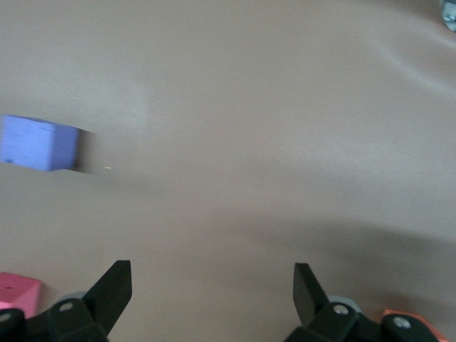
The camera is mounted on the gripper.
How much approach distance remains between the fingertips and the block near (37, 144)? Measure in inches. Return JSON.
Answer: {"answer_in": 7.1}
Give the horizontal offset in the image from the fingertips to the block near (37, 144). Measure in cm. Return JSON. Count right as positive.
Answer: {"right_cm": -22.7}
